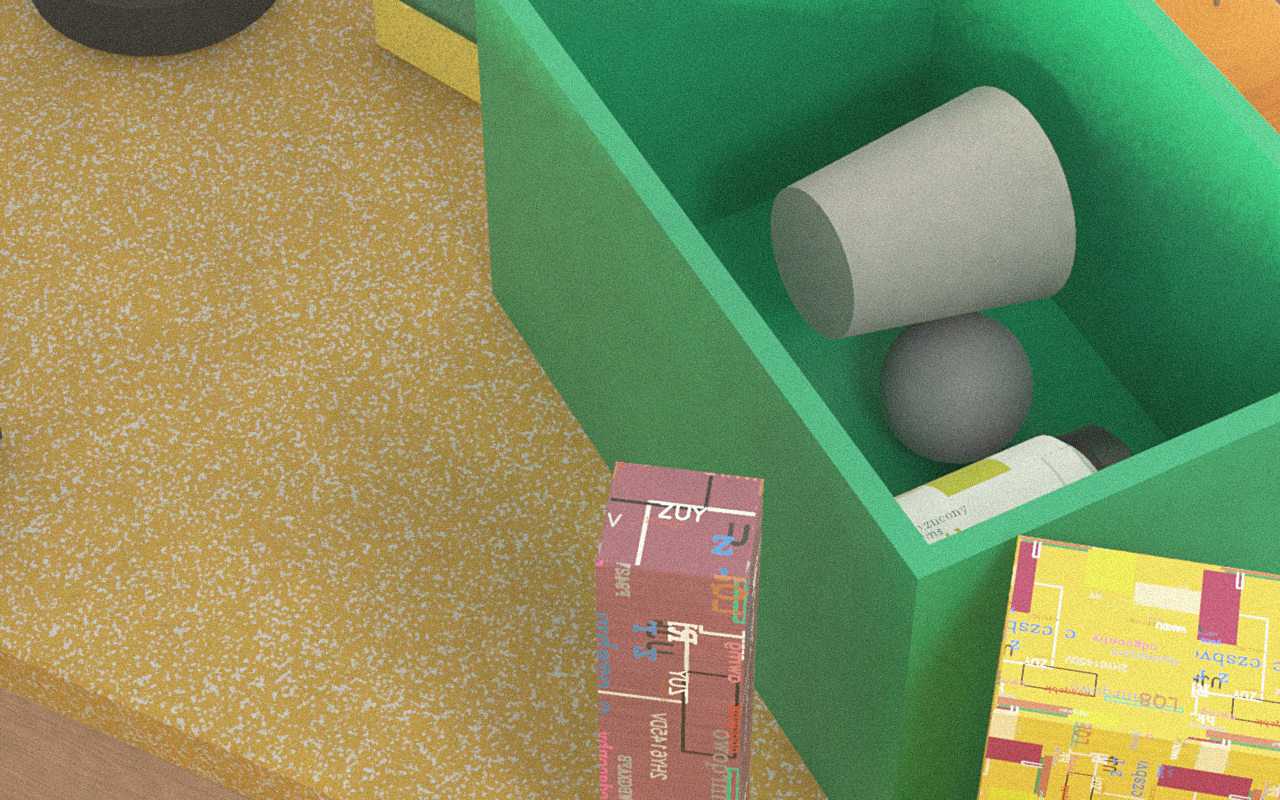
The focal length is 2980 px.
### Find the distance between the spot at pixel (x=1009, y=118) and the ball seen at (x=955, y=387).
98 mm.

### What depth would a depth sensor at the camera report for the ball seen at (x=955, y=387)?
1069 mm.

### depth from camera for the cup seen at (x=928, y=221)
1041 mm.

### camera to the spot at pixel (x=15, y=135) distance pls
1226 mm.

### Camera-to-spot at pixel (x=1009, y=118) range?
1059 mm.

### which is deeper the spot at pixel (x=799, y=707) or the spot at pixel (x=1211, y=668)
The spot at pixel (x=799, y=707).

